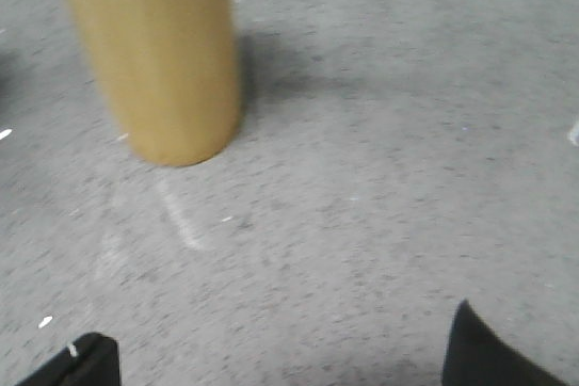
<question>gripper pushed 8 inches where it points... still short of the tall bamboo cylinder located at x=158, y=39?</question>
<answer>no</answer>
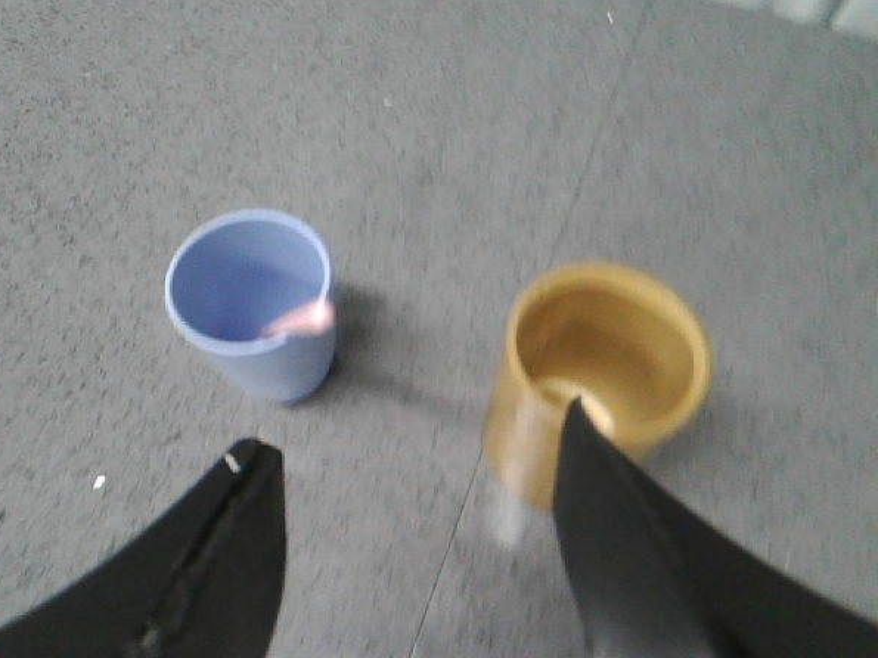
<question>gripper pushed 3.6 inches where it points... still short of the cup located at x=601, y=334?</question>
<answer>yes</answer>
